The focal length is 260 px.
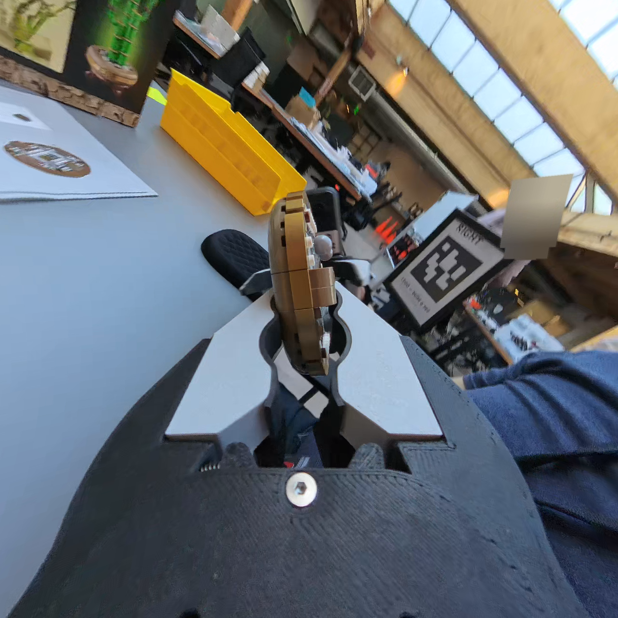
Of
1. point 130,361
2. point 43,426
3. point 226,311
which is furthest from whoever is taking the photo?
point 226,311

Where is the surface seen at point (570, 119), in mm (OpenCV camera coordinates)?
(3222, -2333, 3194)

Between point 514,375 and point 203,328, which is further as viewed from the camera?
point 514,375

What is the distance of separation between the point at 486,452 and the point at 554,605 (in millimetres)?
24

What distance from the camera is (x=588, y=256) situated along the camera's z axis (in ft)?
15.997

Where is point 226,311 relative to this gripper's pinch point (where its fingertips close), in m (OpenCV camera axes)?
(-0.101, 0.017, 0.167)

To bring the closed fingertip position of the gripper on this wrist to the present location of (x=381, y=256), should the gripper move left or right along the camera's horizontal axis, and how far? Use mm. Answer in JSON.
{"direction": "right", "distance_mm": 1363}

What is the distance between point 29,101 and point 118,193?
15.3 centimetres

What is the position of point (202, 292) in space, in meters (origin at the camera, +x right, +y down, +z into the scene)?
(-0.128, -0.020, 0.312)

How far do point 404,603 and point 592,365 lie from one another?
14.47 inches

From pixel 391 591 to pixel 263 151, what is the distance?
80.3 cm

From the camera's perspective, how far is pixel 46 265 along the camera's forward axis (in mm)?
211

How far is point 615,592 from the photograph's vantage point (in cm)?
14.5

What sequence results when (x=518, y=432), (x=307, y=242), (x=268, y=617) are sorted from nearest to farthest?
(x=268, y=617) < (x=307, y=242) < (x=518, y=432)

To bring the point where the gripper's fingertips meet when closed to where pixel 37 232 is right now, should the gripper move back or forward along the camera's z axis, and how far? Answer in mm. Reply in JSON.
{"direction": "forward", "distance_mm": 70}

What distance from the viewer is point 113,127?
16.29 inches

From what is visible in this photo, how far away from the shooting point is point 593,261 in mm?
4829

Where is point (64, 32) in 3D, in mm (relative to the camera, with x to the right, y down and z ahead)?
(-299, -339, 317)

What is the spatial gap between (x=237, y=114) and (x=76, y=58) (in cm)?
38.6

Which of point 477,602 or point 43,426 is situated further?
point 43,426

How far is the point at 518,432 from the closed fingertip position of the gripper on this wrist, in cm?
24.4

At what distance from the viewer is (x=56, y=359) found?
176 millimetres

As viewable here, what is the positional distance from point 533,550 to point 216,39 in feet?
11.085

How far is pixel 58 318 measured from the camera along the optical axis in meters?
0.192

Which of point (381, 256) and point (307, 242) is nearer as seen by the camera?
point (307, 242)

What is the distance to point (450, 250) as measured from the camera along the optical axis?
739 millimetres

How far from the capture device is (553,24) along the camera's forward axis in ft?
9.547
